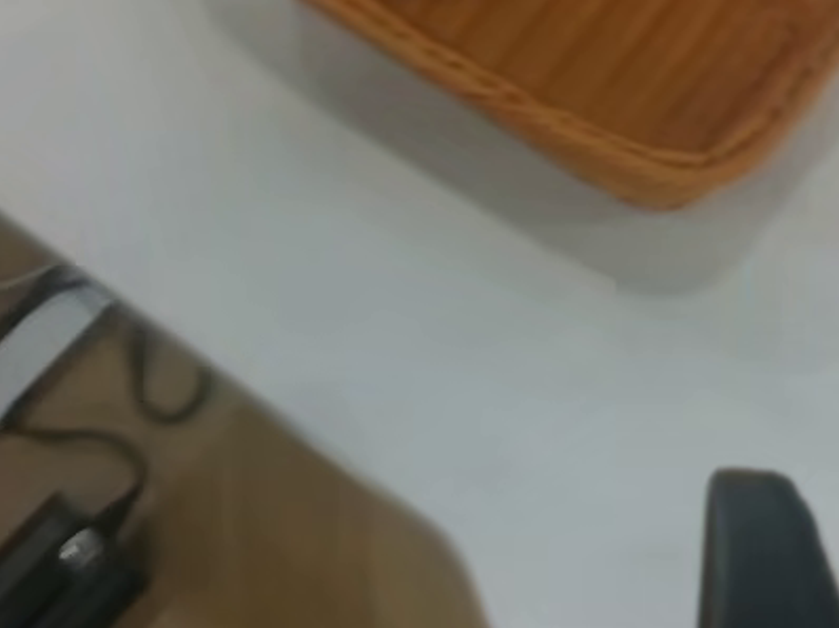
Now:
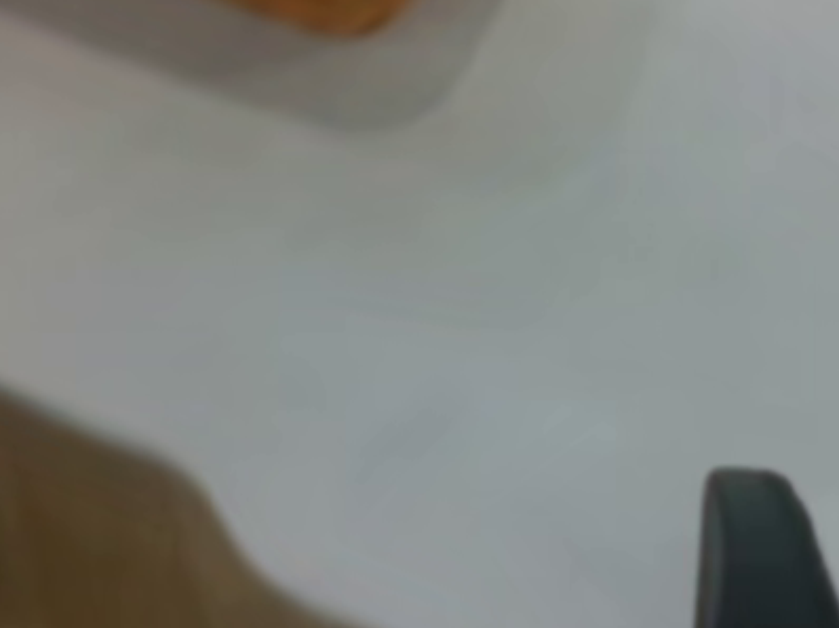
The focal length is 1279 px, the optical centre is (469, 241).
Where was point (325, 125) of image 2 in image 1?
[618, 282]
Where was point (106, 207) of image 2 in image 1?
[429, 317]
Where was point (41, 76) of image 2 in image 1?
[395, 199]
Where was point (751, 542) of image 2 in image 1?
on the gripper
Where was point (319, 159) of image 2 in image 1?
[608, 310]
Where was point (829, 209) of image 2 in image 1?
out of view
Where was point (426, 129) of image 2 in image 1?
[704, 302]
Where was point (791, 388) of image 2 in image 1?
out of view
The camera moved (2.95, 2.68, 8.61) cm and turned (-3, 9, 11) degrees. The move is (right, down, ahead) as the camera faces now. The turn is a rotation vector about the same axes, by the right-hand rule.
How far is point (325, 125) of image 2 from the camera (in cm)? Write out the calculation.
Same point in image 1: (618, 282)
Lens distortion: small
With the camera's turn undone = (618, 282) rotated by (3, -9, -11) degrees = (416, 205)
Parallax in x = 416 - 325 = 91 px
Pixels from centre = 416 - 469 = -53 px
Depth = (focal length * move right - pixels from centre * move ahead) / parallax = (1279 * 2.95 - (-53) * 8.61) / 91 = (3773.05 - (-456.33)) / 91 = 4229.38 / 91 = 46.5 cm
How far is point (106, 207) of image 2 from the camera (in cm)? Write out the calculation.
Same point in image 1: (429, 317)
Lens distortion: small
With the camera's turn undone = (429, 317) rotated by (3, -9, -11) degrees = (236, 277)
Parallax in x = 236 - 106 = 130 px
Pixels from centre = 236 - 469 = -233 px
Depth = (focal length * move right - pixels from centre * move ahead) / parallax = (1279 * 2.95 - (-233) * 8.61) / 130 = (3773.05 - (-2006.13)) / 130 = 5779.18 / 130 = 44.5 cm
